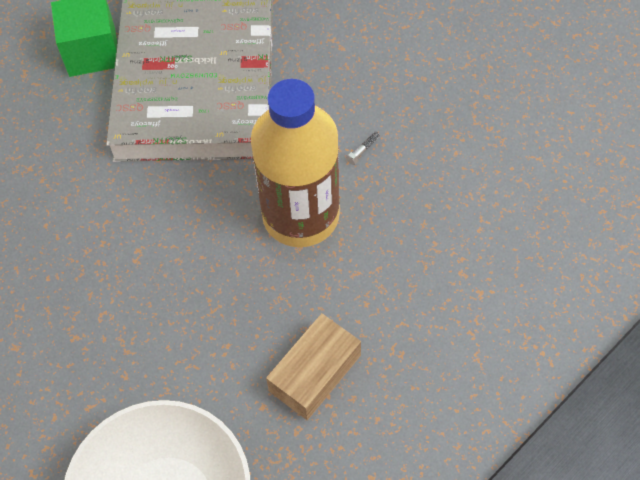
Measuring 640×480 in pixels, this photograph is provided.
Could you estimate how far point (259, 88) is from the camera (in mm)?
819

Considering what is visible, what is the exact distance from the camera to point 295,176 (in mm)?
689

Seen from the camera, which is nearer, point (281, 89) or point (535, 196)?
point (281, 89)

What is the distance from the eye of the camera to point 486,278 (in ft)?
2.498

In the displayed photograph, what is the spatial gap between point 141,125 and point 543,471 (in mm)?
395

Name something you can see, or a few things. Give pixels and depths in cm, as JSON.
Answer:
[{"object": "bottle", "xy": [296, 166], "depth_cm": 68.3}]

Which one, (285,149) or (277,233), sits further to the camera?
(277,233)

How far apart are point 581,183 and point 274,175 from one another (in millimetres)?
255

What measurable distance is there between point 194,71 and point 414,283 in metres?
0.248

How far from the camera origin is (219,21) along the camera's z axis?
852mm

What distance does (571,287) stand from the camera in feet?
2.481

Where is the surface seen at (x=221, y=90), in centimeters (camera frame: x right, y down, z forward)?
(-7.8, -11.8, 81.9)

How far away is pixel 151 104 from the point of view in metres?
0.814

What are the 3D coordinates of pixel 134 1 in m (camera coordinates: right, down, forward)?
(-0.155, -0.200, 0.865)

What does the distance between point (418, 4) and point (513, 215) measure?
0.218 metres

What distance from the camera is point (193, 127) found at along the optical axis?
803 mm

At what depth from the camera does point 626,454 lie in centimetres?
68.4
